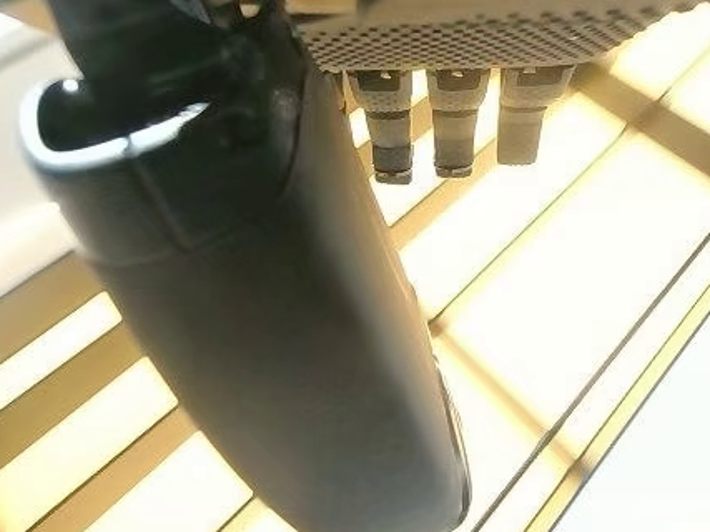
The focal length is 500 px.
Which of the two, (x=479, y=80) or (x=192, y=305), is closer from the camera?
(x=192, y=305)

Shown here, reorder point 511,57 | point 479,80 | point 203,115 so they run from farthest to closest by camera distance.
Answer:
point 479,80, point 511,57, point 203,115

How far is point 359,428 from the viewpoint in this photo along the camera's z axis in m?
0.08

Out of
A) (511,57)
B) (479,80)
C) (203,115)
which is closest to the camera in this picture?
(203,115)

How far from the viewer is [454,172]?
18.2 cm

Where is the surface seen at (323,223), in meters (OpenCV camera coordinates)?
(-0.004, -0.005, 0.058)

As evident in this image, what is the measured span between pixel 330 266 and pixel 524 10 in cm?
3.9

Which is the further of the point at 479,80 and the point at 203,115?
the point at 479,80

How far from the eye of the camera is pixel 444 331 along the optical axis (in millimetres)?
861

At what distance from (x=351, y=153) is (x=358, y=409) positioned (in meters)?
0.04

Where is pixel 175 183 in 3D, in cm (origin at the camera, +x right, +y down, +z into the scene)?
(-1.7, -0.8, 5.0)

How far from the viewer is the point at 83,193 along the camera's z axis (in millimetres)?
53

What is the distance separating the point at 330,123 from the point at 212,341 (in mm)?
31

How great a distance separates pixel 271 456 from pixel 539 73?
106mm

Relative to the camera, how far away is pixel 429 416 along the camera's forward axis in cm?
9.1

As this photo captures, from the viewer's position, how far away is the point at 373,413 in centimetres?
8.2

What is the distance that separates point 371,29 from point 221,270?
35mm

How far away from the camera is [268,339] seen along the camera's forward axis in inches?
2.57

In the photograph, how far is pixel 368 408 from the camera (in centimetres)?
8.0

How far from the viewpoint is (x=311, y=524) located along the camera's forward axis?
0.10 metres

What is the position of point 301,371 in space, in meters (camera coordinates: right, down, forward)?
(-0.007, 0.014, 0.070)

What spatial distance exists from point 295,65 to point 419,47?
0.03 m
